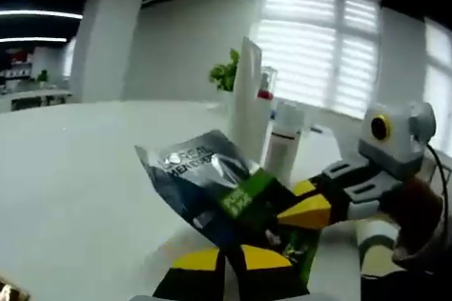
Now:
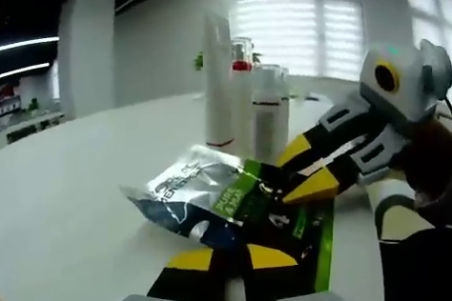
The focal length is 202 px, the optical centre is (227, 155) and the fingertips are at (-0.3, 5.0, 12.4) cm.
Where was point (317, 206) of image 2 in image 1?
[305, 236]
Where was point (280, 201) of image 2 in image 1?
[277, 218]
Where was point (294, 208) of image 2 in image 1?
[287, 230]
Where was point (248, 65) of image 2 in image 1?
[270, 94]
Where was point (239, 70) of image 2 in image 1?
[262, 97]
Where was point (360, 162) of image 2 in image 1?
[353, 194]
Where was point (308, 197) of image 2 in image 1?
[301, 221]
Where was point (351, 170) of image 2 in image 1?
[344, 201]
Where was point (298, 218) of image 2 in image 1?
[289, 242]
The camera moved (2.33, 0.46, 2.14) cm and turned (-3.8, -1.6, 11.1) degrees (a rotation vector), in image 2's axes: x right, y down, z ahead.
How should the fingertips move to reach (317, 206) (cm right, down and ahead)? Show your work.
Match in image 1: (305, 236)
Lens distortion: too large to triangulate
Depth by eye ≈ 15.7 cm
Right of the camera ≈ 7.6 cm
Down from the camera ≈ 4.4 cm
Offset = (right, down, depth) - fingertips = (7.6, 4.4, 15.7) - (-0.3, 5.0, 12.4) = (7.9, -0.6, 3.3) cm
Between the fingers? no
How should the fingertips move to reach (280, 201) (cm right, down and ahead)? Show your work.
Match in image 1: (277, 218)
Lens distortion: too large to triangulate
Depth by eye ≈ 15.8 cm
Right of the camera ≈ 4.3 cm
Down from the camera ≈ 3.8 cm
Offset = (right, down, depth) - fingertips = (4.3, 3.8, 15.8) - (-0.3, 5.0, 12.4) = (4.6, -1.2, 3.4) cm
Between the fingers? no
